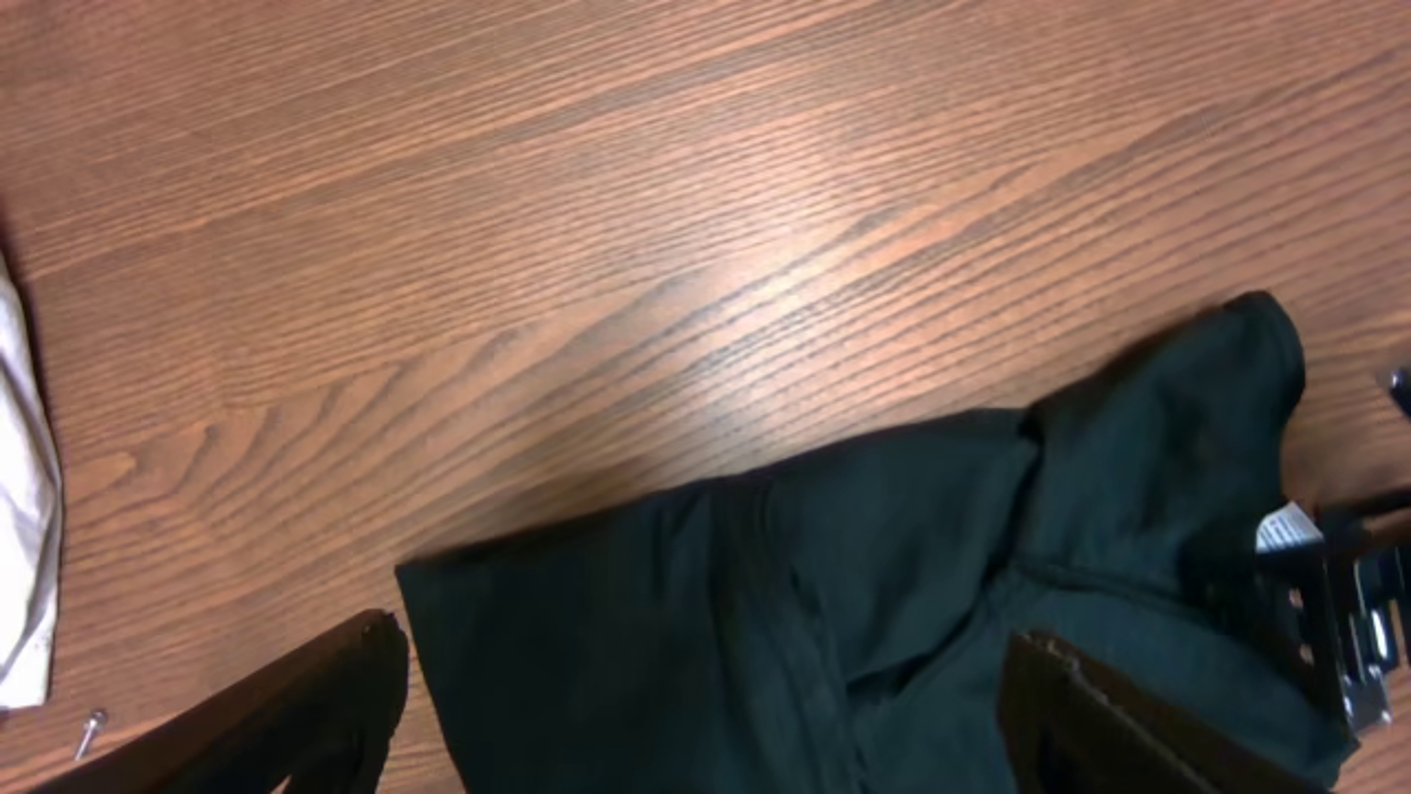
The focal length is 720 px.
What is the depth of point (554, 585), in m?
0.33
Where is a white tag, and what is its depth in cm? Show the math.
Pixel: (1286, 528)
Edges: (1258, 532), (1312, 521)
Apparent span = √((1312 − 1258)² + (532 − 521)²) = 55 px
Real span ≈ 2.2 cm
Distance = focal length × real span ÷ apparent span = 720 × 2.2 ÷ 55 = 28.8 cm
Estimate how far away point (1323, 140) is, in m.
0.35
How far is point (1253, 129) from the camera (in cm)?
34.7
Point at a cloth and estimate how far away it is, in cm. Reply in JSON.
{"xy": [733, 638], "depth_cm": 32.5}
